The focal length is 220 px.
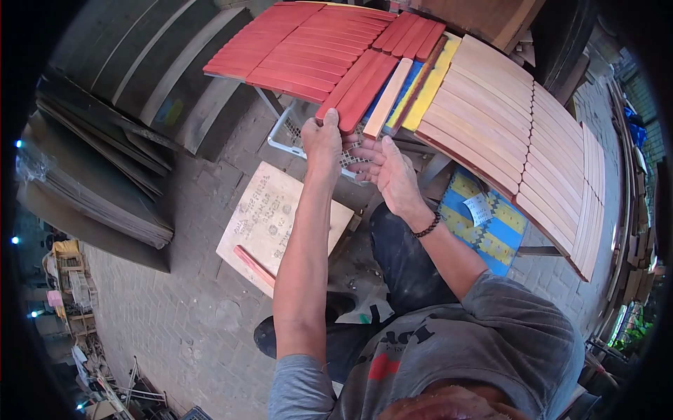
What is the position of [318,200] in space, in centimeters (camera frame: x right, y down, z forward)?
(-3.4, -1.5, 30.1)

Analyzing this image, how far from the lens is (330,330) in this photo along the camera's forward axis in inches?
19.76

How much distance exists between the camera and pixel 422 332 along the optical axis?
27.8 cm

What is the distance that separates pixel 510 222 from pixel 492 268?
18.5cm

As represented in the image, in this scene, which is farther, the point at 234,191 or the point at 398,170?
the point at 234,191

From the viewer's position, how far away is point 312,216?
0.299m

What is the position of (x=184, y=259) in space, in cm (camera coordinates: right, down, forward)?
(-94.5, 28.6, 101.2)

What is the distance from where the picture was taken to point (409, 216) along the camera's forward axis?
34.9cm

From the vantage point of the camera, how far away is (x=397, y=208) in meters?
0.358

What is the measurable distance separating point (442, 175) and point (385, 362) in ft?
2.197

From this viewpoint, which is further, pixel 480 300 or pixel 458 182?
pixel 458 182

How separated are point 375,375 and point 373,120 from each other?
40.0 cm

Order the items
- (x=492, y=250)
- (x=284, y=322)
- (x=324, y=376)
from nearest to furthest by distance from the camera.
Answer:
(x=324, y=376) < (x=284, y=322) < (x=492, y=250)

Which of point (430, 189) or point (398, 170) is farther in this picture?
point (430, 189)

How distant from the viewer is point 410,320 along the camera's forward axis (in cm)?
38.9

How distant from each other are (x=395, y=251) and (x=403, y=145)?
1.698ft

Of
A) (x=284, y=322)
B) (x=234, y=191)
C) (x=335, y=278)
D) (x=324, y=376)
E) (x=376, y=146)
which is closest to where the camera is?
(x=324, y=376)

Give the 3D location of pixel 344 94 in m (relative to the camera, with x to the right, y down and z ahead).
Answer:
(0.003, -0.219, 0.360)

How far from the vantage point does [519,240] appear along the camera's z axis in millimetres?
617

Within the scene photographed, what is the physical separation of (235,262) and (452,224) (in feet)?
2.367

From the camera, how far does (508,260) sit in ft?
2.050

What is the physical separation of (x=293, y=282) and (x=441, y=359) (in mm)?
220

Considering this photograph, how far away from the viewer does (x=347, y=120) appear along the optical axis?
349mm
